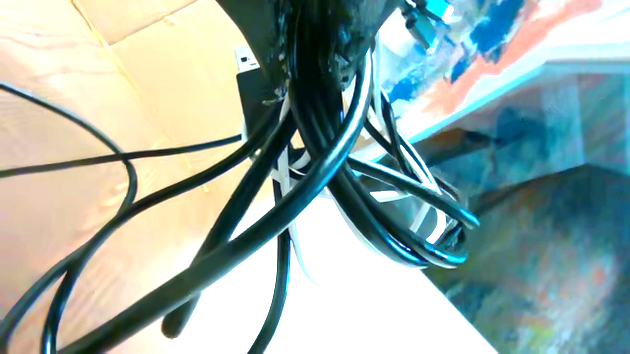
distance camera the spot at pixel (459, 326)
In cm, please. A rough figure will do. about 45 cm
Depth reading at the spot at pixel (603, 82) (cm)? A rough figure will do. about 123 cm
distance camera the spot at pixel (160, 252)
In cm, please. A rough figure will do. about 53 cm
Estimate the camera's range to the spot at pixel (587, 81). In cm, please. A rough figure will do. about 124 cm
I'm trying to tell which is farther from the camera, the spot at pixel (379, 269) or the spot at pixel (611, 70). the spot at pixel (611, 70)
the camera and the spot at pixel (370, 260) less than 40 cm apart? no
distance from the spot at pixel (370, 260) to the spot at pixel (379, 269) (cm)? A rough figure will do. about 4 cm
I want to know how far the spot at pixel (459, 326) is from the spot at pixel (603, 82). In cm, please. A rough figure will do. about 133 cm
